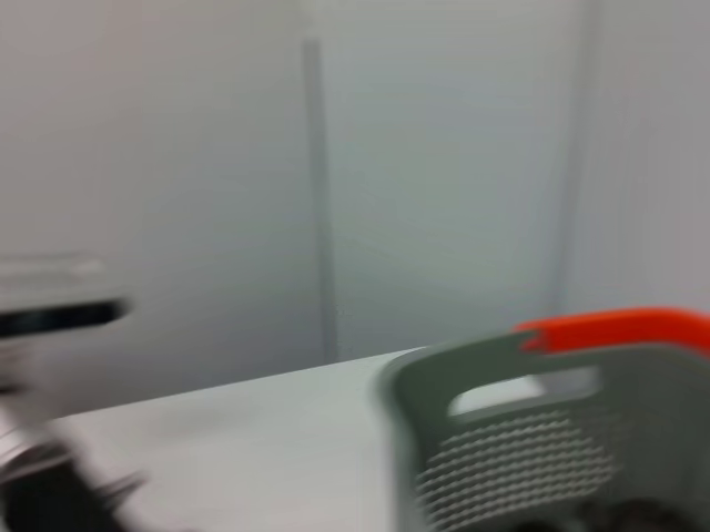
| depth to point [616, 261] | 68 centimeters |
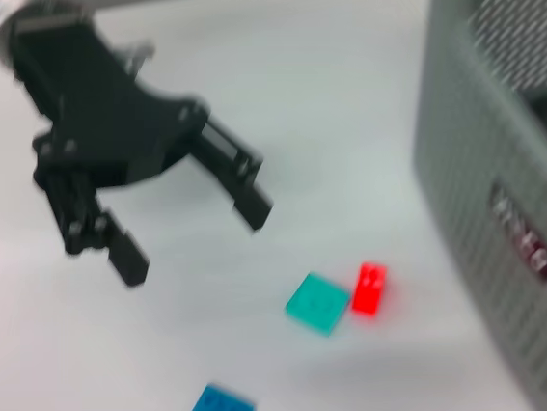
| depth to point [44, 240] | 42 centimeters |
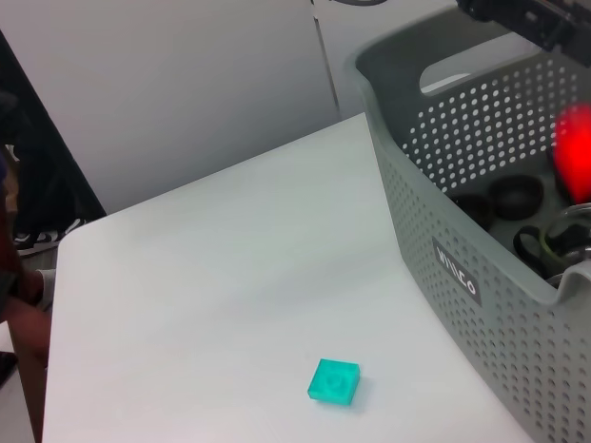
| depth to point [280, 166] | 72 centimeters |
